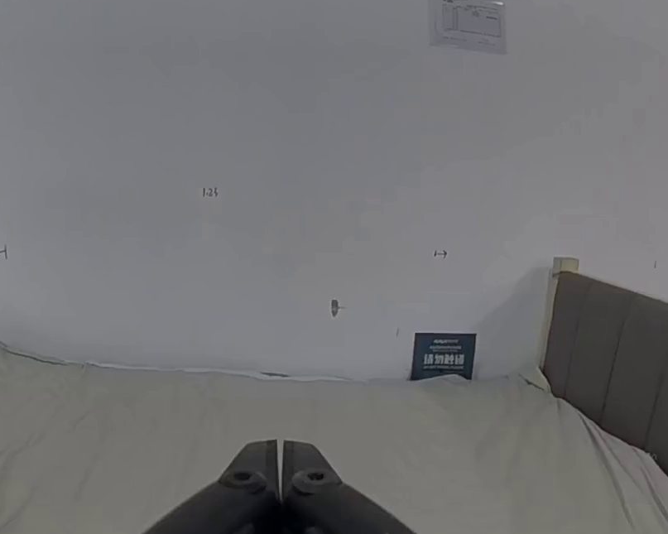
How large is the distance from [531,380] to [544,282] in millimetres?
281

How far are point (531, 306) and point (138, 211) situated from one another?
3.666ft

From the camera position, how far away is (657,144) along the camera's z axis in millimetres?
1240

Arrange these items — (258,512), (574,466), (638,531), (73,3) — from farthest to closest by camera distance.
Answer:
(73,3), (574,466), (638,531), (258,512)

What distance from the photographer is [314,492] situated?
0.085 metres

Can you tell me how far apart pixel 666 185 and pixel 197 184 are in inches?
56.27

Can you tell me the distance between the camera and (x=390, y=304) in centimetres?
124.7

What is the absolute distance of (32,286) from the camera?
1.172 meters

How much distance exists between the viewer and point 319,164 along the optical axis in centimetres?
118.4

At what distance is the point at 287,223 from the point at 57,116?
722 millimetres

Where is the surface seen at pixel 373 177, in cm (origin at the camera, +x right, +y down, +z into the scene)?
(10.4, -23.0, 119.9)

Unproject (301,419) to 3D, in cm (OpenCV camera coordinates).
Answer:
(-6.4, 31.9, 95.1)

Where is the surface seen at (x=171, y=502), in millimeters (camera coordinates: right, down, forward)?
(-229, 349, 607)

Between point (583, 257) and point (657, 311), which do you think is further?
point (583, 257)

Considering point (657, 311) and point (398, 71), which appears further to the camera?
point (398, 71)

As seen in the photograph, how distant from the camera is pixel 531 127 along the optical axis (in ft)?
3.964

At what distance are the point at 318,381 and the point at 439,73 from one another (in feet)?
2.850

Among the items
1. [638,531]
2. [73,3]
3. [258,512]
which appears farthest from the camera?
[73,3]

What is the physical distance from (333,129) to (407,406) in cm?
70.5

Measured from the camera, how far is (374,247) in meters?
1.223

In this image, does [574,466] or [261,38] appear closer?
[574,466]

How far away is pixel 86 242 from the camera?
1167mm

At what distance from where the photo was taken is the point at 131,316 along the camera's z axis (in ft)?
3.942
